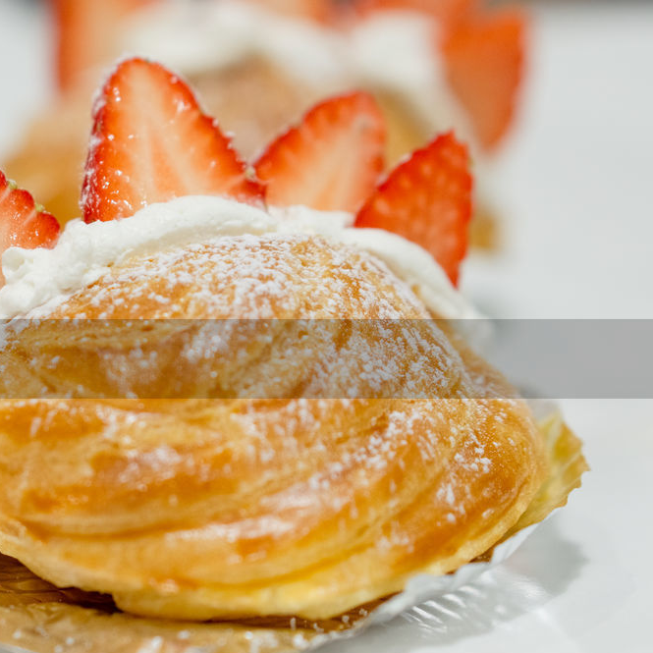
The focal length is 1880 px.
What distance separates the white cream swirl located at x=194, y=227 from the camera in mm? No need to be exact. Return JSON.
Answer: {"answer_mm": 253}
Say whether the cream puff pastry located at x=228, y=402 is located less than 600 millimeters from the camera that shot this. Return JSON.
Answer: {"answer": true}
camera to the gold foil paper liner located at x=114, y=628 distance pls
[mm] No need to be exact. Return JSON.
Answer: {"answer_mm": 237}
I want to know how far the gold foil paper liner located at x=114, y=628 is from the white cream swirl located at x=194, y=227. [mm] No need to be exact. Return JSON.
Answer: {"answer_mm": 56}
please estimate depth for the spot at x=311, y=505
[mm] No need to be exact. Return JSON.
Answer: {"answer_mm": 233}
